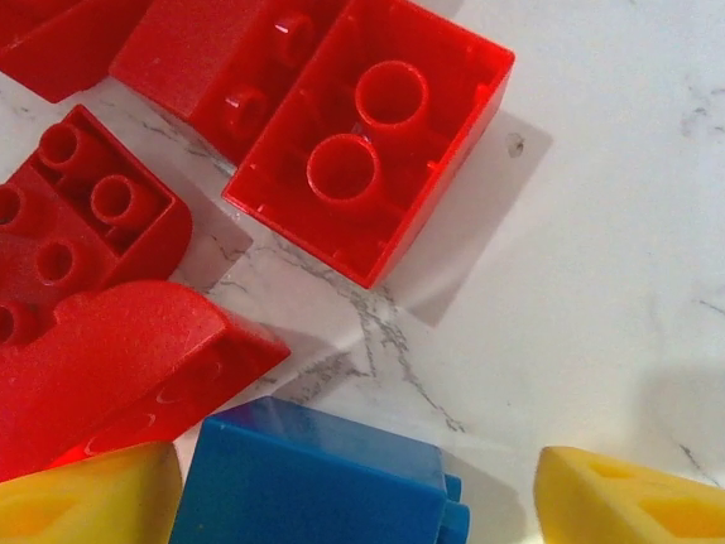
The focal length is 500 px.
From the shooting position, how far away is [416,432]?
0.101 metres

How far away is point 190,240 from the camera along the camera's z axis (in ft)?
0.355

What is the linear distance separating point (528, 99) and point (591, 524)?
0.082 m

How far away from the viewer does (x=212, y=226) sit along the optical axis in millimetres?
112

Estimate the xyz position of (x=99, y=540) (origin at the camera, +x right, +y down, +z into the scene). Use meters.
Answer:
(-0.036, 0.036, 0.065)

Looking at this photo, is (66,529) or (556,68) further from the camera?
(556,68)

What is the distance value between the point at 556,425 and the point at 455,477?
23 millimetres

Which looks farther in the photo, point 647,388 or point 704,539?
point 647,388

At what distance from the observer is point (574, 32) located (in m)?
0.108

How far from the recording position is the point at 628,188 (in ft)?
0.337

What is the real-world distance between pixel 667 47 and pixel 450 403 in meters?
0.088

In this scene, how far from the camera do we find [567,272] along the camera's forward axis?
0.335ft

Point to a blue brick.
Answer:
(312, 496)

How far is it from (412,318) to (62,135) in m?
0.079

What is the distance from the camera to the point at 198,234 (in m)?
0.113

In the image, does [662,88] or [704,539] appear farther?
[662,88]

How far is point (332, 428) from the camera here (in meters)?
0.092

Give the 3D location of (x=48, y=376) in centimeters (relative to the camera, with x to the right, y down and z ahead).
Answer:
(-5.0, 1.7, 7.8)
